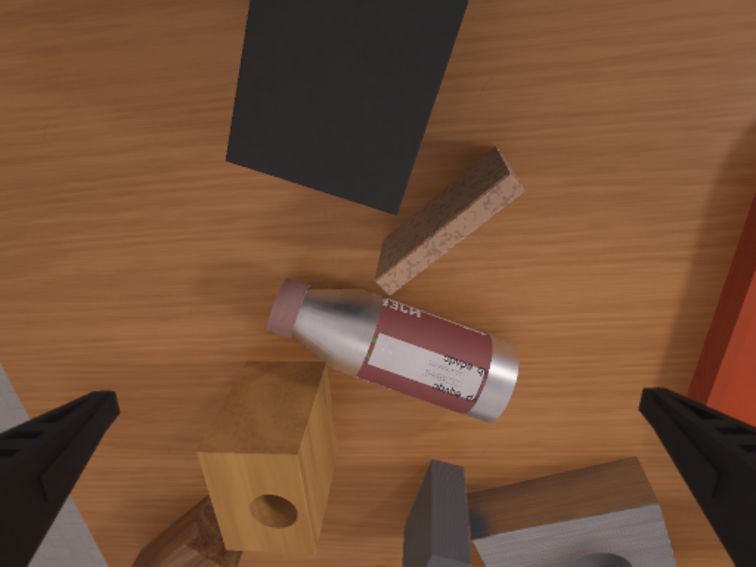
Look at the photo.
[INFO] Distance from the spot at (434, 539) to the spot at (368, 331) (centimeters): 13.3
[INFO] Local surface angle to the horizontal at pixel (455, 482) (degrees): 90
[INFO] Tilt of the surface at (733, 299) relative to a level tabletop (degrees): 90
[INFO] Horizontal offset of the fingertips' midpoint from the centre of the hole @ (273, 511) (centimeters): 18.2
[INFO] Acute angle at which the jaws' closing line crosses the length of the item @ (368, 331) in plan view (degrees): 20
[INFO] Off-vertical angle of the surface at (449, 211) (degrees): 1
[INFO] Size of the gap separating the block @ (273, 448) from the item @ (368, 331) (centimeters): 2.1
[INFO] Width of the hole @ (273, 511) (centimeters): 2.6
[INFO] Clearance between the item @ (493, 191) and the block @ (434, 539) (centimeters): 15.4
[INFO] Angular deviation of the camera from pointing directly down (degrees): 28
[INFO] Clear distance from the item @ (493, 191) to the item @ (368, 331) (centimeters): 1.9
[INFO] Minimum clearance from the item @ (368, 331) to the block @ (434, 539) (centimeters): 6.8
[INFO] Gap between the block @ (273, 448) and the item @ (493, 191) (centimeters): 8.7
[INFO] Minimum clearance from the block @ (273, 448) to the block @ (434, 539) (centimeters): 6.3
